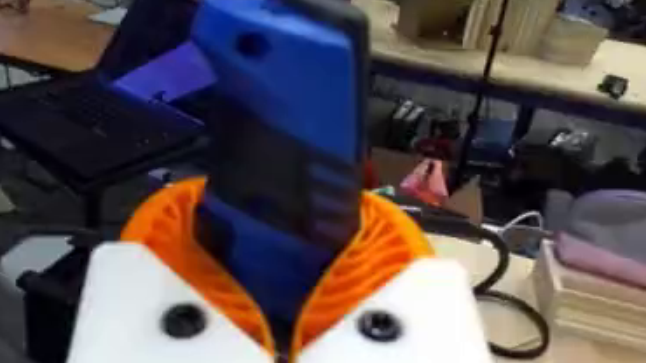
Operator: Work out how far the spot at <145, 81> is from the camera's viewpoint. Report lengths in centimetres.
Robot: Approx. 108.5 cm.
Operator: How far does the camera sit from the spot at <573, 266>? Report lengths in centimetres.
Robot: Approx. 79.4 cm.
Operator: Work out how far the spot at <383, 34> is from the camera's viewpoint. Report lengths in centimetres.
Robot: Approx. 216.2 cm.
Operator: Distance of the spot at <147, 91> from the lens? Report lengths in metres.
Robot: Approx. 1.078 m.
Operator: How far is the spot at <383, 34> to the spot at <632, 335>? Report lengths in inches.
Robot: Approx. 60.9 in.
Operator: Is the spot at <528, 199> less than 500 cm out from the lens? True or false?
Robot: True.
